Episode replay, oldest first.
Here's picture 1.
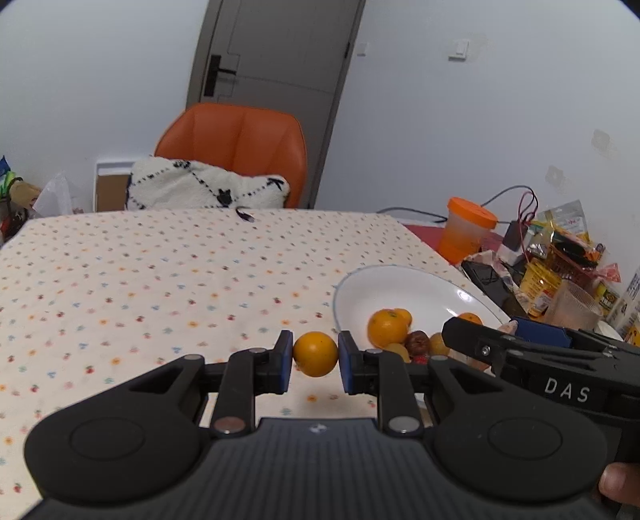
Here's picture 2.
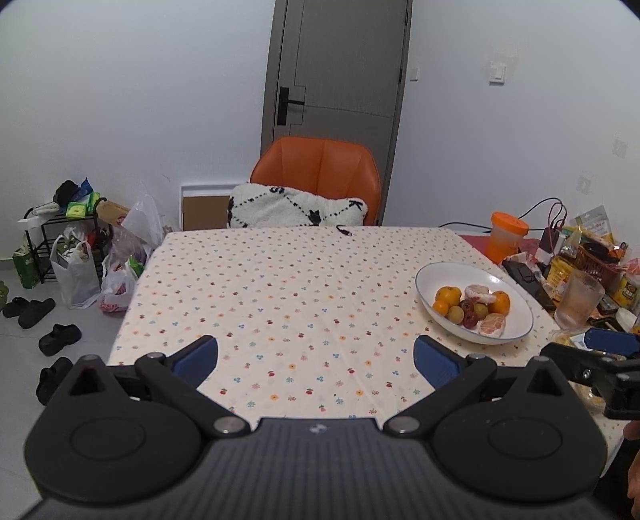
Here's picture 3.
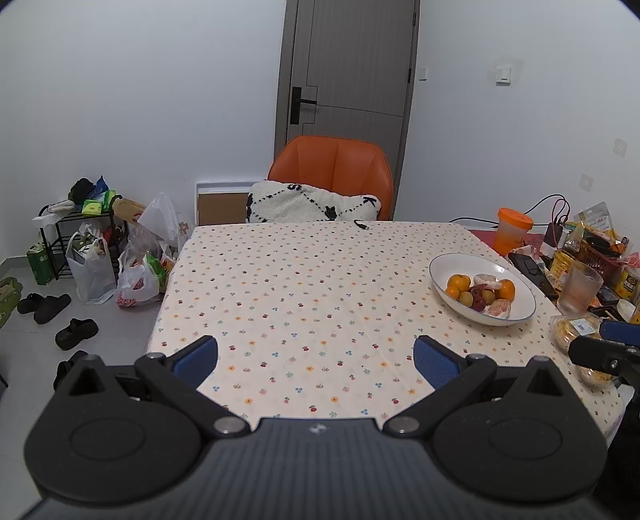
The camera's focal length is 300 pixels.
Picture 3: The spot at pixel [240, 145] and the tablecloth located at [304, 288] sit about 149.5 cm from each other.
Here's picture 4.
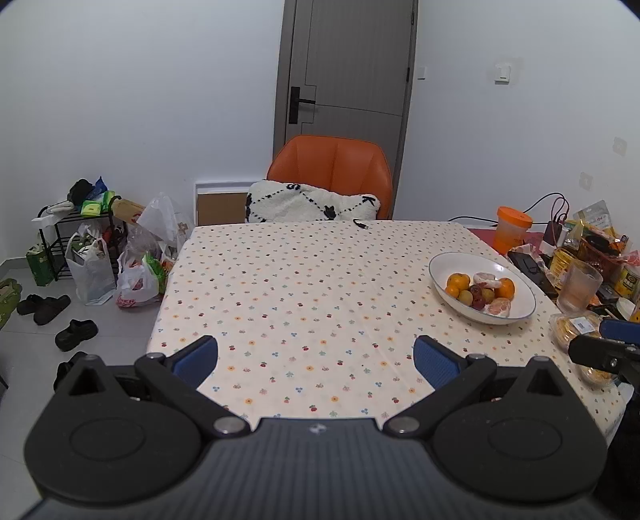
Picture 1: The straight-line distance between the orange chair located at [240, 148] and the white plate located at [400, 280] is 73.2 cm.
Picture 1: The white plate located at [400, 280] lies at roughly 34.5 cm from the camera.
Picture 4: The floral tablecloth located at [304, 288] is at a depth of 46.7 cm.
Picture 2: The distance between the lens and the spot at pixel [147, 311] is 36.3 cm.
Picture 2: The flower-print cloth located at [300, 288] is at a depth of 45.8 cm.
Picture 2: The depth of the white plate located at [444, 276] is 48.6 cm.
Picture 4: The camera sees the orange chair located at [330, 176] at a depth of 114.0 cm.
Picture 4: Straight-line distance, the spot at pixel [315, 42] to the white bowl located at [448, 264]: 164.1 cm.
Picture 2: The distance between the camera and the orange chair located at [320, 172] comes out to 109.0 cm.
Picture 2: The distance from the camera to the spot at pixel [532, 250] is 74.7 cm.
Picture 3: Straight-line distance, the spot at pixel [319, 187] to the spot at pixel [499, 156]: 84.6 cm.
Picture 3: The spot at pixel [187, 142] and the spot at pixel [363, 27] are 132.1 cm apart.
